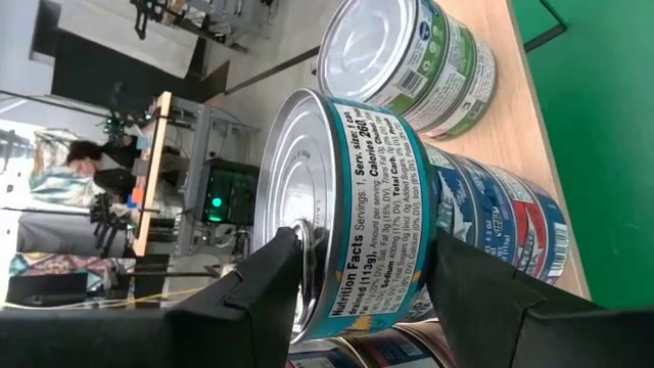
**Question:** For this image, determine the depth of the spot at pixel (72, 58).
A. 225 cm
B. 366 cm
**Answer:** B.

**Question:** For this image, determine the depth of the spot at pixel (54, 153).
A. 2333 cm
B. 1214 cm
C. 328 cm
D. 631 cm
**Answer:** C.

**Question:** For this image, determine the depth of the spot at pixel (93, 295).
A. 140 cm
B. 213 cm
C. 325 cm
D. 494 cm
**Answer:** C.

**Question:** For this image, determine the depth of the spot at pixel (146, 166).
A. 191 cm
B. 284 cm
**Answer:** B.

